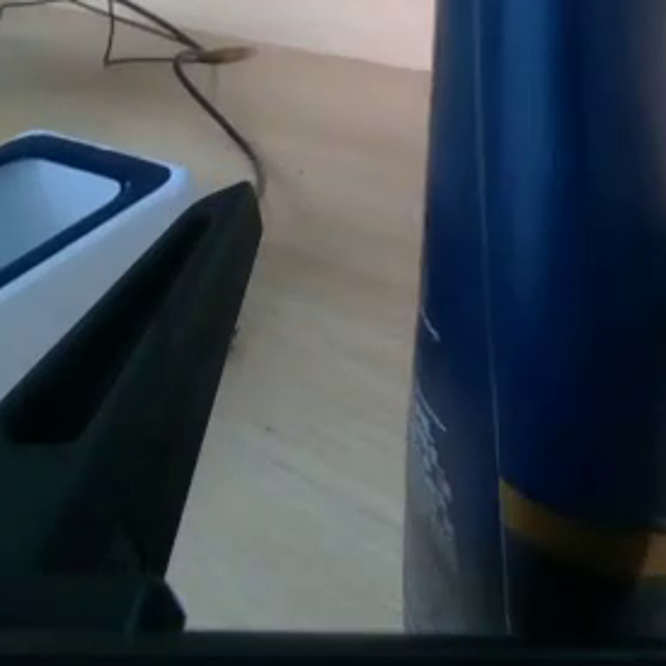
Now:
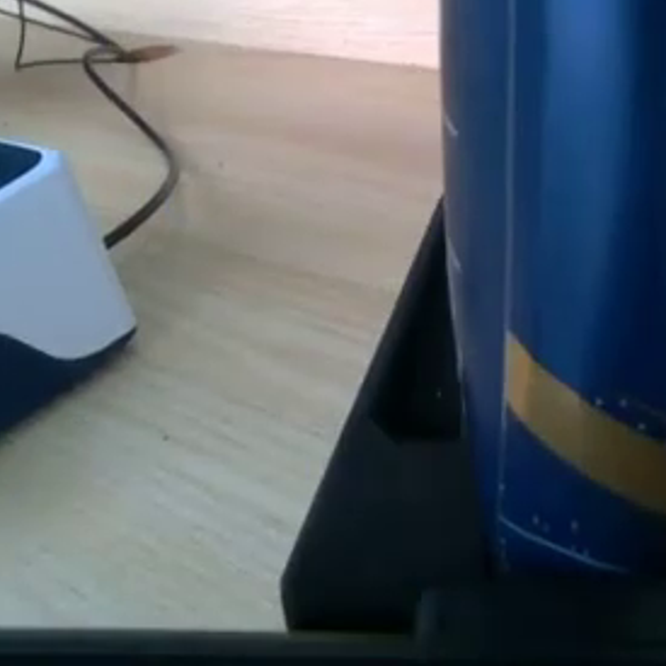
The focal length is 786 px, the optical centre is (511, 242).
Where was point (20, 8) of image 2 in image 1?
[110, 6]
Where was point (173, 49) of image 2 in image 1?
[250, 51]
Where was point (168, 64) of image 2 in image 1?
[246, 66]
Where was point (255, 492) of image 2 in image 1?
[347, 483]
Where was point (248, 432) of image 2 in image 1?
[340, 431]
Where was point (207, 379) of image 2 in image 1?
[300, 379]
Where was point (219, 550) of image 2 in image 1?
[319, 537]
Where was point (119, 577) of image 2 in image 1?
[233, 554]
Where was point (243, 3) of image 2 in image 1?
[320, 11]
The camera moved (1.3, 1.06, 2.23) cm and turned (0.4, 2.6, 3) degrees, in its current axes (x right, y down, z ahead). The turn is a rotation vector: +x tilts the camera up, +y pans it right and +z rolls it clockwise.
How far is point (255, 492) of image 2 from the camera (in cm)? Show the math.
Match in image 1: (347, 483)
Lens distortion: small
With the camera's turn undone = (347, 483) rotated by (-0.4, -2.6, -3) degrees = (322, 501)
Shift in x = 322 − 255 = 67 px
Pixels from centre = 322 − 511 = -189 px
Depth = (focal length × move right − pixels from centre × move ahead) ÷ shift = (786 × 1.3 − (-189) × 2.23) ÷ 67 = (1021.8 − (-421.47)) ÷ 67 = 1443.27 ÷ 67 = 21.5 cm
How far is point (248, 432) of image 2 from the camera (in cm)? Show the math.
Match in image 1: (340, 431)
Lens distortion: small
With the camera's turn undone = (340, 431) rotated by (-0.4, -2.6, -3) degrees = (312, 449)
Shift in x = 312 − 248 = 64 px
Pixels from centre = 312 − 511 = -199 px
Depth = (focal length × move right − pixels from centre × move ahead) ÷ shift = (786 × 1.3 − (-199) × 2.23) ÷ 64 = (1021.8 − (-443.77)) ÷ 64 = 1465.57 ÷ 64 = 22.9 cm
